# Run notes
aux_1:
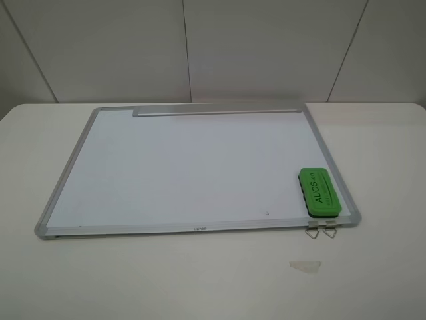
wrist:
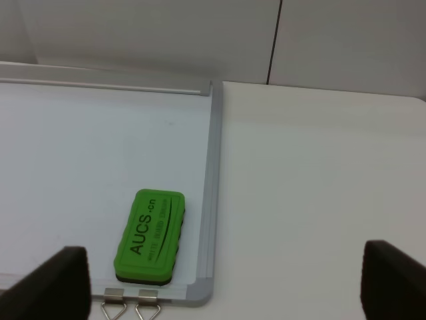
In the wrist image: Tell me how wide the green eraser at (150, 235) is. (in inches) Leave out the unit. 2.3
